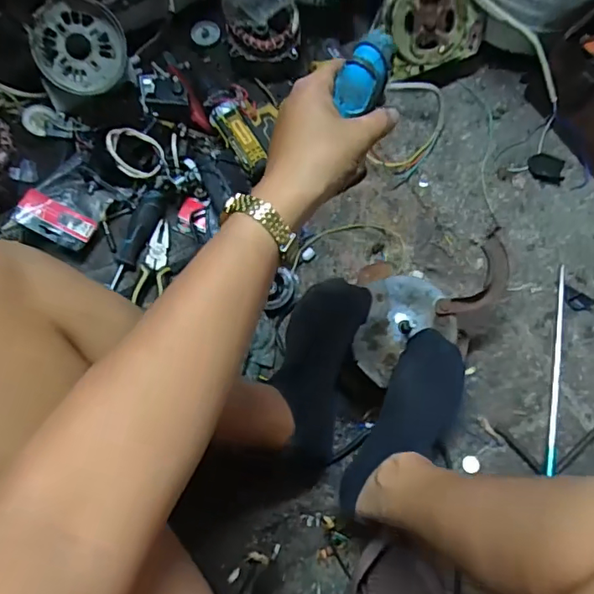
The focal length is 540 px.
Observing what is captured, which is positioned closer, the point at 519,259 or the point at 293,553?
the point at 293,553

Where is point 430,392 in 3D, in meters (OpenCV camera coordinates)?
(0.147, 0.104, 0.592)

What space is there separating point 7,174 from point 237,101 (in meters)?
0.331

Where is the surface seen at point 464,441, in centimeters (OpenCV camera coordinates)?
(21.9, 18.9, 70.6)

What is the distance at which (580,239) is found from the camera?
778 millimetres

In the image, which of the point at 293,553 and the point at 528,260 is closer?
the point at 293,553

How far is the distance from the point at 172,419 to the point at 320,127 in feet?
0.678

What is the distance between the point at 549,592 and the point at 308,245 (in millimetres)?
547

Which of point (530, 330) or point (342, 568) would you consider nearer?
point (342, 568)

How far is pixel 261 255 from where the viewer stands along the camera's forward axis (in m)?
0.321

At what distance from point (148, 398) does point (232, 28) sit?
26.25 inches

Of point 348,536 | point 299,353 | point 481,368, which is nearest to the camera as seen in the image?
point 299,353

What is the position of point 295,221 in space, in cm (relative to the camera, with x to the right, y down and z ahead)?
(-0.1, -4.7, 33.7)

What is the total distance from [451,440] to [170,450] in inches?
20.63

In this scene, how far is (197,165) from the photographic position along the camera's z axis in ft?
2.391

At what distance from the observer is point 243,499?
27.01 inches

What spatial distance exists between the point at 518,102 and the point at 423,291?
39.8 cm

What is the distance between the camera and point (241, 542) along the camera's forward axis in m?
0.672

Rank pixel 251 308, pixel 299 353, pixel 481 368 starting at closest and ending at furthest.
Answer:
pixel 251 308 → pixel 299 353 → pixel 481 368

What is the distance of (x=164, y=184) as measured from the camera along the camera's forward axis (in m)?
0.744

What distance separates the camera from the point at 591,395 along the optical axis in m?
0.724

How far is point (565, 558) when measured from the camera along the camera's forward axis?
0.292 metres

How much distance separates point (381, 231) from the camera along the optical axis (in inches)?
30.82
